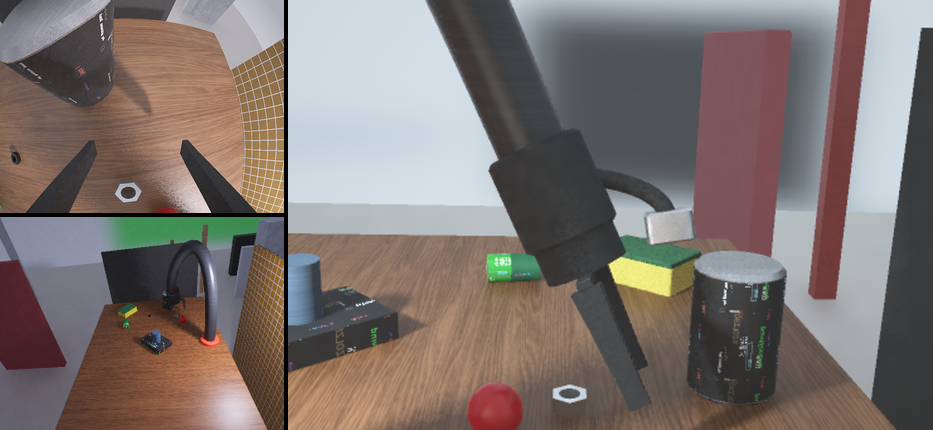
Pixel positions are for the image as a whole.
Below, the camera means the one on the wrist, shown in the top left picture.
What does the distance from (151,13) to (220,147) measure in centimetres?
51.7

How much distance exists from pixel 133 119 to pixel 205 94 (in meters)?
0.11

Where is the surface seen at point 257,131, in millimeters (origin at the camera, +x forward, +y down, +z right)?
(310, 101, 467)

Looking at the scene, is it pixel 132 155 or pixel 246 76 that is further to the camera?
pixel 246 76

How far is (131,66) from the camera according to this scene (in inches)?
5.77

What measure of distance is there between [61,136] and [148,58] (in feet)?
0.49

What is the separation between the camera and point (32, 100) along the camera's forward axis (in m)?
0.11

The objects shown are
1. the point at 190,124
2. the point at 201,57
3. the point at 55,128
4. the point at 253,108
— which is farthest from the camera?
the point at 253,108

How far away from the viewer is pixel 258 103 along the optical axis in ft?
1.01

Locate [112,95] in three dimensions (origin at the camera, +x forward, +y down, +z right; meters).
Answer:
(0.136, -0.013, -0.034)

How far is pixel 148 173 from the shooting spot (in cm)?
12.6

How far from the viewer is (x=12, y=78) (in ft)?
0.36

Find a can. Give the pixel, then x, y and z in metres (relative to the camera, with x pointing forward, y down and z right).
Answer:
(63, 47), at (0.034, -0.022, -0.030)

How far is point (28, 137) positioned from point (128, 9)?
1.647ft

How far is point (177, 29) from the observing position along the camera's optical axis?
0.582 ft

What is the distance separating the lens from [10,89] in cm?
10.6

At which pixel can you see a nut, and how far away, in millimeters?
(127, 195), 110 millimeters

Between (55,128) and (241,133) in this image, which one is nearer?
(55,128)

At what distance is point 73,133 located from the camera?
0.12 metres
